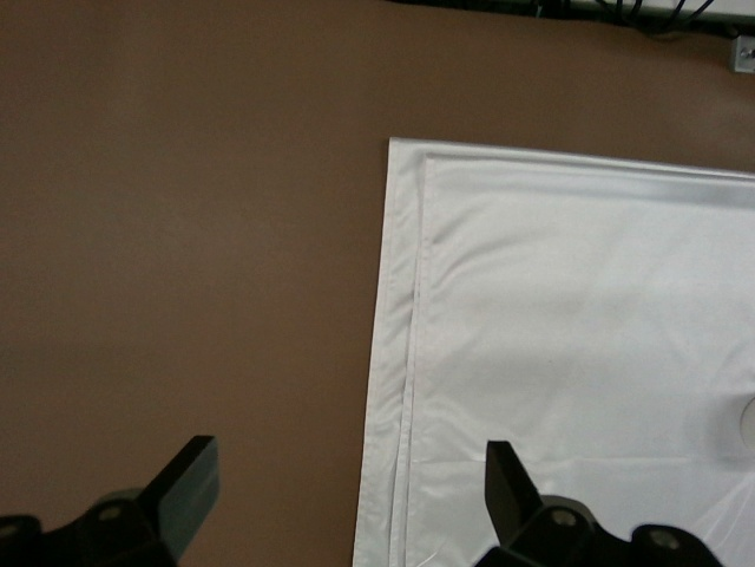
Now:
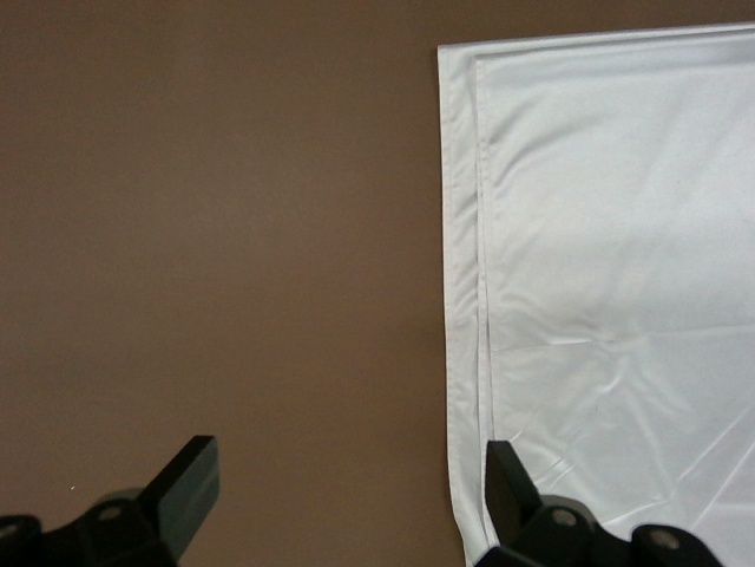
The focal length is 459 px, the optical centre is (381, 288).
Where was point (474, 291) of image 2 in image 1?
[400, 396]
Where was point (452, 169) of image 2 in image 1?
[391, 264]
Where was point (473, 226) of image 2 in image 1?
[406, 326]
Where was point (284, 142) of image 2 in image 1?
[213, 210]
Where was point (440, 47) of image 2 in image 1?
[392, 140]
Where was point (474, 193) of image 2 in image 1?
[411, 292]
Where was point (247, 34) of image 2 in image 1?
[188, 92]
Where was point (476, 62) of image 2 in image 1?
[426, 160]
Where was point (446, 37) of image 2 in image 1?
[398, 130]
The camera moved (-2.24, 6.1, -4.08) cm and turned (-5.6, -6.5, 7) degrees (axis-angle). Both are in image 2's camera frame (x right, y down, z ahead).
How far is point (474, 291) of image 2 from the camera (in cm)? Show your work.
Match in image 1: (400, 396)
Lens distortion: small
Corrected for the turn = (400, 396) rotated by (5.6, 6.5, -7) degrees = (462, 344)
Parallax in y = 344 - 291 = 53 px
Pixels from centre = 344 - 288 = 56 px
Depth = (focal length × move down - pixels from centre × move ahead) / parallax = (459 × 6.1 - 56 × (-4.08)) / 53 = (2799.9 - (-228.48)) / 53 = 3028.38 / 53 = 57.1 cm
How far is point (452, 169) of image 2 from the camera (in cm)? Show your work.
Match in image 1: (391, 264)
Lens distortion: small
Corrected for the turn = (391, 264) rotated by (5.6, 6.5, -7) degrees = (438, 214)
Parallax in y = 214 - 169 = 45 px
Pixels from centre = 214 - 288 = -74 px
Depth = (focal length × move down - pixels from centre × move ahead) / parallax = (459 × 6.1 - (-74) × (-4.08)) / 45 = (2799.9 - 301.92) / 45 = 2497.98 / 45 = 55.5 cm
